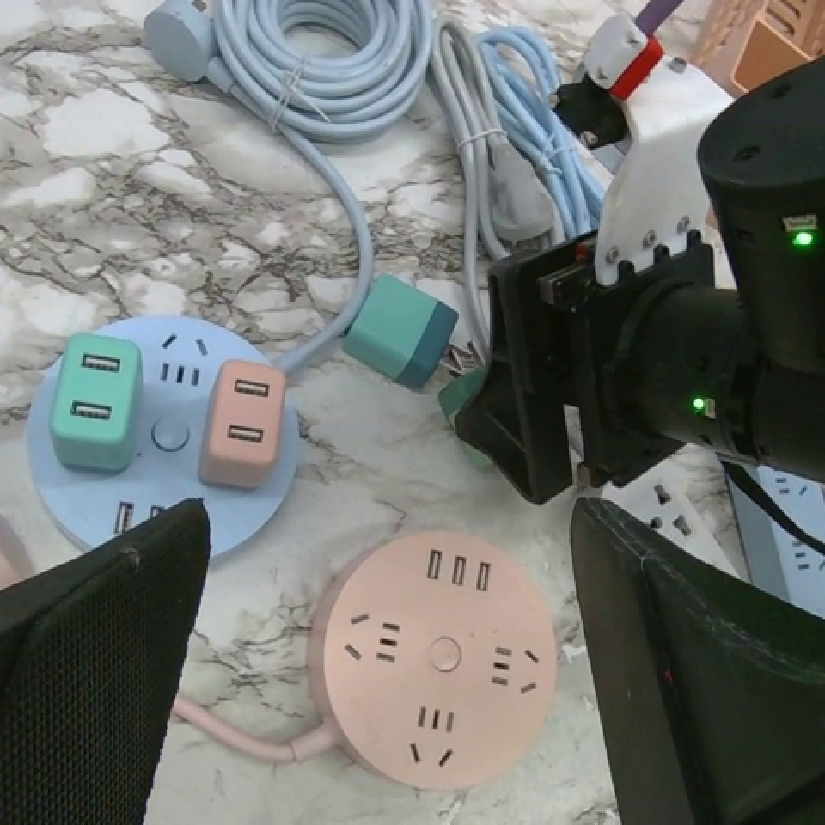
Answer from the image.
How far is the pink round socket hub near (432, 648) beyond where the jaws currently end, along the gripper axis? Tell me briefly.
49 mm ahead.

Does the round light-blue power socket sit on the left-hand side of the gripper in this picture? Yes or no?
Yes.

gap between jaw tips and the teal charger cube near (98, 385)? Tell me briefly.
Something like 157 mm.

Would you need to slide right to line up with the pink round socket hub near (432, 648)? Yes or no?
Yes.

From this vantage point, how far off is the round light-blue power socket? Tell me briefly.
322 mm, roughly.

